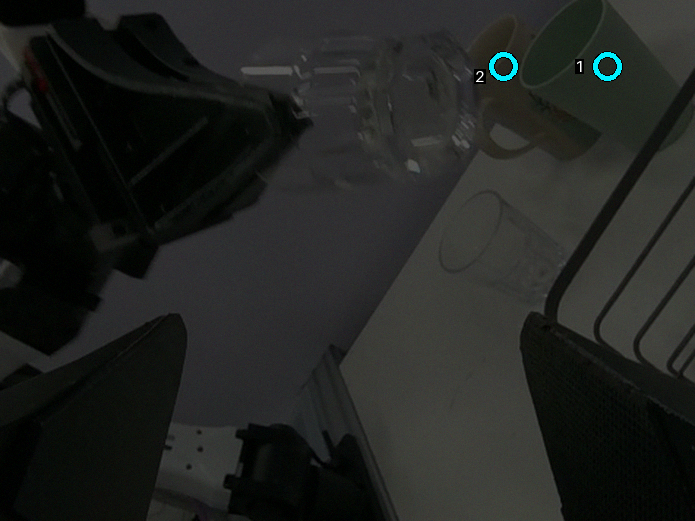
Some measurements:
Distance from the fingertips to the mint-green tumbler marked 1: 371 mm.
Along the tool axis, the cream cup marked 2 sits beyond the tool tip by 367 mm.
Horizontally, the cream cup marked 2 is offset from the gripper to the right.
